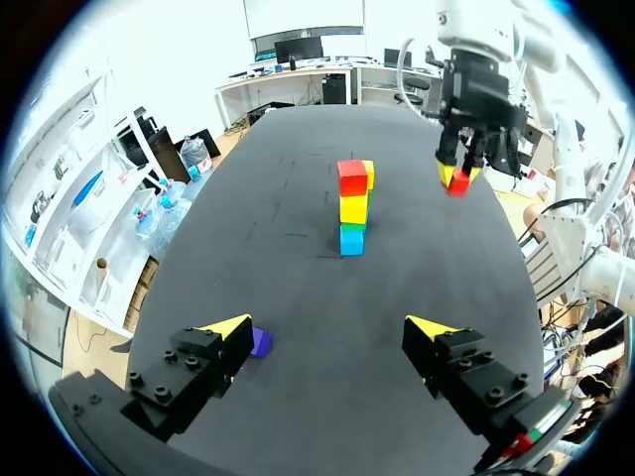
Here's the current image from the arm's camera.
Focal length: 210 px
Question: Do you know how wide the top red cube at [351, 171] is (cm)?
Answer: 3.0

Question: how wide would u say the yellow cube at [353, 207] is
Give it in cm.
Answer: 2.9

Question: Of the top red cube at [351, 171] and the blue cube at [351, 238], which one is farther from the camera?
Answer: blue cube

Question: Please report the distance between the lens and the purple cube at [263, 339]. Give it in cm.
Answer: 20.7

